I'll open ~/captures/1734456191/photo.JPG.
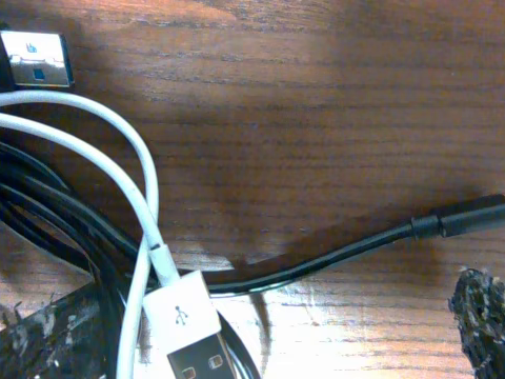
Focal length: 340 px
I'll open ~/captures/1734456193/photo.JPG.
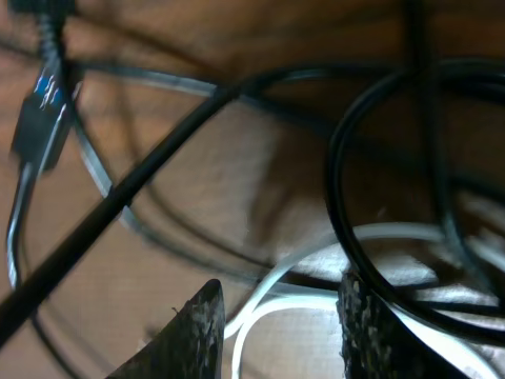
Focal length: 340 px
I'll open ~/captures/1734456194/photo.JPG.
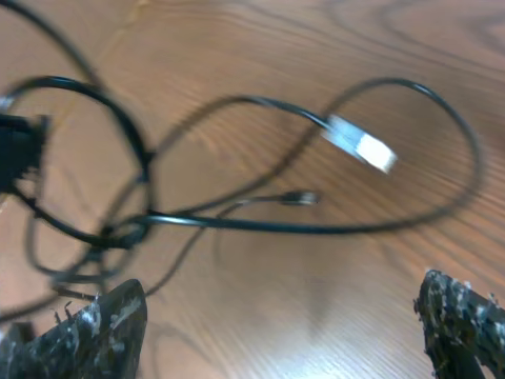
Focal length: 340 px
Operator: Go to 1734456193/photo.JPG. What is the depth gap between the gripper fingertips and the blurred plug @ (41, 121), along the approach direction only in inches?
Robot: 1.7 in ahead.
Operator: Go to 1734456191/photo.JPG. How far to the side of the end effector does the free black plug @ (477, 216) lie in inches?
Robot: 2.2 in to the right or so.
